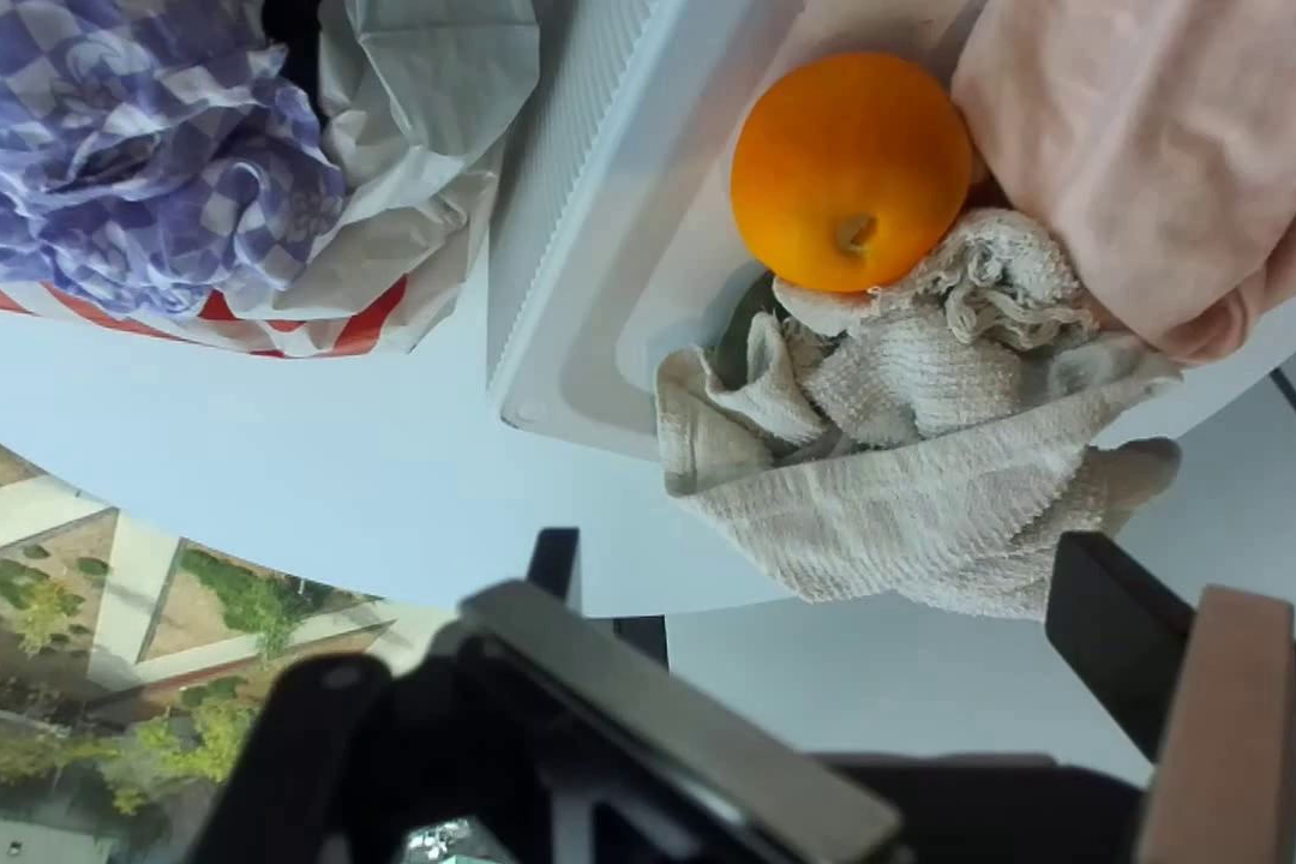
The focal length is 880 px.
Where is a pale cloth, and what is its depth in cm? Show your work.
Pixel: (913, 504)
Endpoints: (769, 578), (1068, 261)
Size in pixels = √((1068 − 769)² + (578 − 261)²) = 436 px
Actual size ≈ 16.8 cm
Depth = focal length × actual size ÷ size in pixels = 880 × 16.8 ÷ 436 = 33.9 cm
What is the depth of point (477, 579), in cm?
79.9
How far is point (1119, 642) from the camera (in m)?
0.139
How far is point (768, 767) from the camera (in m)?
0.083
